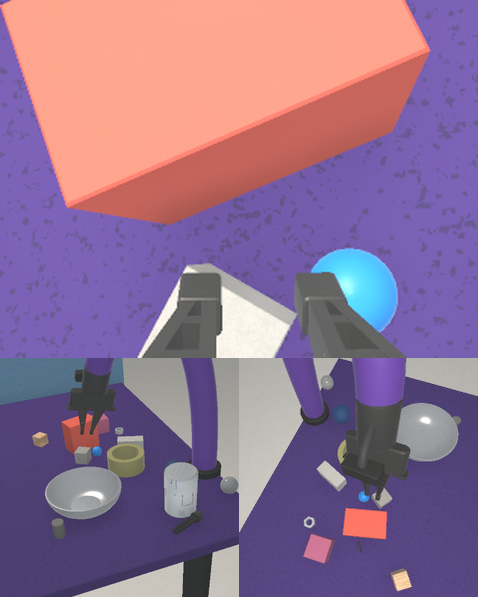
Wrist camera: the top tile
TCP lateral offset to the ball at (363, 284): 3.6 centimetres to the right
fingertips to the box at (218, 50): 1.0 centimetres to the left, 5.7 centimetres up, 0.6 centimetres forward
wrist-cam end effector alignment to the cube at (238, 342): 0.3 centimetres to the left, 3.2 centimetres down
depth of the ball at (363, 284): 18.8 centimetres
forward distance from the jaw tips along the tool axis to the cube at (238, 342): 3.2 centimetres
